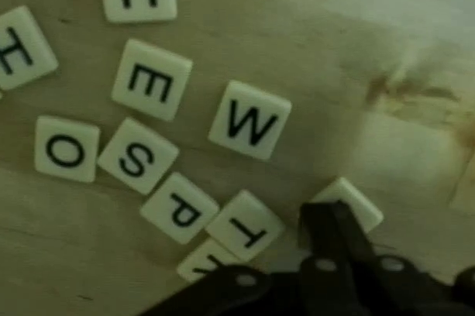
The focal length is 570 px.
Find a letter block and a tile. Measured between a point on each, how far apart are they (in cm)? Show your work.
Letter block: pixel (179, 209), depth ≈ 17.6 cm
Tile: pixel (14, 50), depth ≈ 15.7 cm
Gap in the image plane ≈ 6.3 cm
Depth gap = 17.6 - 15.7 = 1.9 cm
Straight-line distance = √(gap in the image plane² + depth gap²) = √(6.3² + 1.9²) = 6.6 cm
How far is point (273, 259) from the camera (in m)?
0.186
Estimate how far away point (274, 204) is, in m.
0.176
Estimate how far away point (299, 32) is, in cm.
15.0
